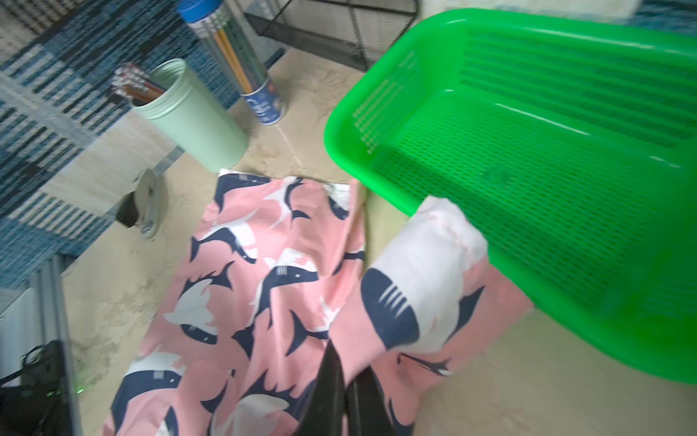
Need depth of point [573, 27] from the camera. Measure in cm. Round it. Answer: 26 centimeters
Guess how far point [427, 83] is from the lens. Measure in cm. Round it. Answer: 39 centimeters
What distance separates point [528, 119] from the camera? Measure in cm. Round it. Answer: 33 centimeters
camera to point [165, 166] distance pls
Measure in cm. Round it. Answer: 58 centimeters
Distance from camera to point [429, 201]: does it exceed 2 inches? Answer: Yes
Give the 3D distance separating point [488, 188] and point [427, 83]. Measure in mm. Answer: 187 millimeters
